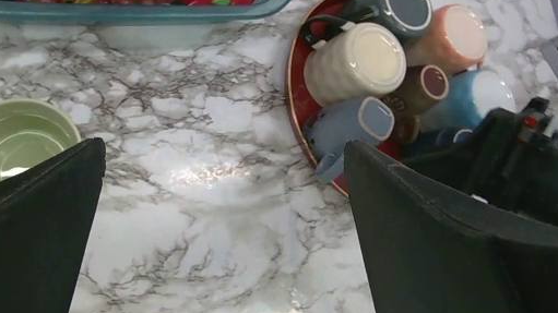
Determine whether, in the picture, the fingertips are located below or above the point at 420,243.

above

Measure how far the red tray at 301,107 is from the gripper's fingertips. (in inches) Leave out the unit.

14.5

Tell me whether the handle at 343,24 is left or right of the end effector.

right

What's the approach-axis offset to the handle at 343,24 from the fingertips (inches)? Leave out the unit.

11.2

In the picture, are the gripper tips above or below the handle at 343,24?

below

